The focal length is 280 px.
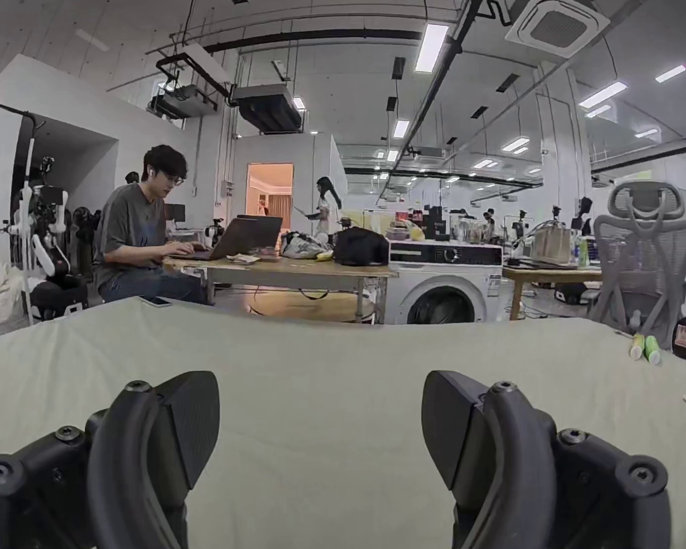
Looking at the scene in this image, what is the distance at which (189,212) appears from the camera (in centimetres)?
530.5

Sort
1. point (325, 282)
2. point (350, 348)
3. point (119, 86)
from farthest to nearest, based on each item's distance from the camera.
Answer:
point (119, 86), point (325, 282), point (350, 348)

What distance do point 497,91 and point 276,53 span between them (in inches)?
237.29

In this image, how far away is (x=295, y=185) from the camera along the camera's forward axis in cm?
600.1

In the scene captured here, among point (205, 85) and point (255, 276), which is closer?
point (255, 276)

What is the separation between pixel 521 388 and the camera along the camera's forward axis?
0.505 meters

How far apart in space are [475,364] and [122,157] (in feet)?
17.587

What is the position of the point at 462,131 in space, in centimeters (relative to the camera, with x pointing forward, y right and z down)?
(759.3, 385.8, -437.0)

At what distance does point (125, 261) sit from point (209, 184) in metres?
5.049

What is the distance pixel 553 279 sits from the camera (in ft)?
4.006

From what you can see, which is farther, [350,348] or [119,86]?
[119,86]

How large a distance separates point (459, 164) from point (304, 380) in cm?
871.6

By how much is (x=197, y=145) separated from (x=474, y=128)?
797.8cm

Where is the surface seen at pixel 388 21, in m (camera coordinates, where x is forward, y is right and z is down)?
(3.160, 0.829, -3.895)

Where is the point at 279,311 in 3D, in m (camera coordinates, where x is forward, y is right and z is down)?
(1.540, -0.353, 0.208)

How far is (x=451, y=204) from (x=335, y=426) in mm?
8214

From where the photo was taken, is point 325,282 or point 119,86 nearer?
point 325,282

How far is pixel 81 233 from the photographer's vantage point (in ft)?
9.839

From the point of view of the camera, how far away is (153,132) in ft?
13.361

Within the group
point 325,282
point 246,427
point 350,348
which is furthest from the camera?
point 325,282

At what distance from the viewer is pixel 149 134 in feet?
13.039

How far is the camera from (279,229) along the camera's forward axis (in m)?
1.567

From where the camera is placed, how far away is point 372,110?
23.486 feet
